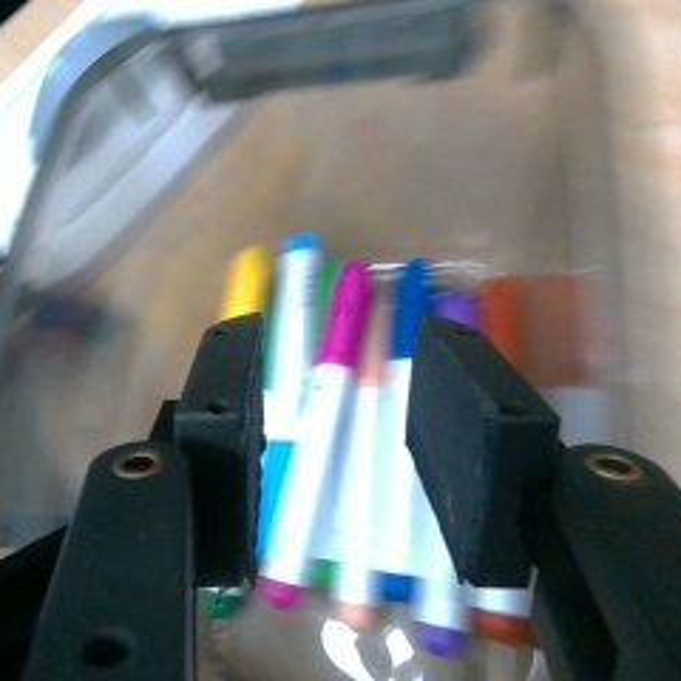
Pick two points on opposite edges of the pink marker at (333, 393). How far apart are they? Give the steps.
Actual size ≈ 13.3 cm
Edge pixels: (277, 605), (366, 270)
Size in the image = √((366 − 277)² + (605 − 270)²) = 347 px
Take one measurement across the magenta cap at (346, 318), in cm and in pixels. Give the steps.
Actual size ≈ 4.4 cm
Edge pixels: (336, 361), (361, 261)
Size in the image = √((361 − 336)² + (361 − 261)²) = 103 px
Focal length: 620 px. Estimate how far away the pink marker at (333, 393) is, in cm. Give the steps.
Depth = focal length × actual size ÷ size in the image = 620 × 13.3 ÷ 347 = 23.8 cm
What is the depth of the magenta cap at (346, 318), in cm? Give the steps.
Depth = focal length × actual size ÷ size in the image = 620 × 4.4 ÷ 103 = 26.5 cm
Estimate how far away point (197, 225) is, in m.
0.330
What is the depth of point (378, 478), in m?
0.231
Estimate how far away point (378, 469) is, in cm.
23.3
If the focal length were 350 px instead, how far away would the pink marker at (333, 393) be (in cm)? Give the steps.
Depth = focal length × actual size ÷ size in the image = 350 × 13.3 ÷ 347 = 13.4 cm
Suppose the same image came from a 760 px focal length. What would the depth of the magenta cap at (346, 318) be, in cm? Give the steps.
Depth = focal length × actual size ÷ size in the image = 760 × 4.4 ÷ 103 = 32.5 cm
